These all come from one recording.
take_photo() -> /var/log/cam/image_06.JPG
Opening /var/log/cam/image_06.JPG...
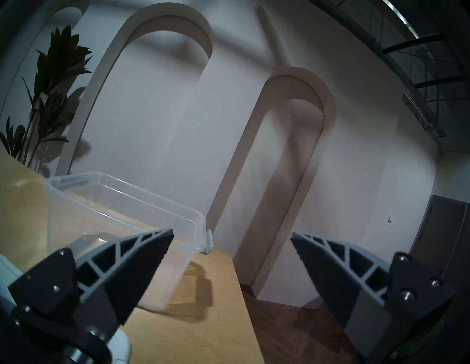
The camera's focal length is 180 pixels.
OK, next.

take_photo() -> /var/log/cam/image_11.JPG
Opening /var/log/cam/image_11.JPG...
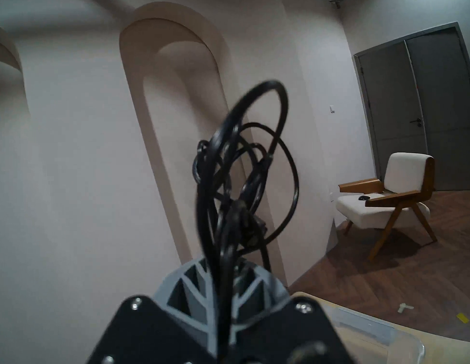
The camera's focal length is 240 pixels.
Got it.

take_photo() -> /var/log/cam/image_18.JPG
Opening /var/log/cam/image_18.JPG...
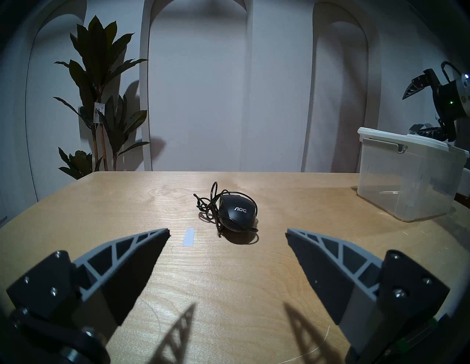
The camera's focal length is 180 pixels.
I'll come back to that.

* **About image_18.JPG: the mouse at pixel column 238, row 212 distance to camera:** 0.24 meters
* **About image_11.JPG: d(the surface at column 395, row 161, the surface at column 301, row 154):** 1.00 meters
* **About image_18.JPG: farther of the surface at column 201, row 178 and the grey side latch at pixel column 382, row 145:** the surface at column 201, row 178
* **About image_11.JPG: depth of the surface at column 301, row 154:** 2.07 meters
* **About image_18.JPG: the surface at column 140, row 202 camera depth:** 0.35 meters
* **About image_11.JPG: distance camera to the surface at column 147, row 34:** 1.47 meters
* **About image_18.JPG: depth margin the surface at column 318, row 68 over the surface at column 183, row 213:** 1.17 meters
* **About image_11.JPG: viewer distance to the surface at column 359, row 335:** 0.29 meters
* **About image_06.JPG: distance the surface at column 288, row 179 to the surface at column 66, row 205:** 1.78 meters
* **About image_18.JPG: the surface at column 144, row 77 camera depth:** 1.25 meters
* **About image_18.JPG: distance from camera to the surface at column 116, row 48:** 0.86 meters
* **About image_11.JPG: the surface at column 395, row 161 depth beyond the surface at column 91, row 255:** 1.18 meters
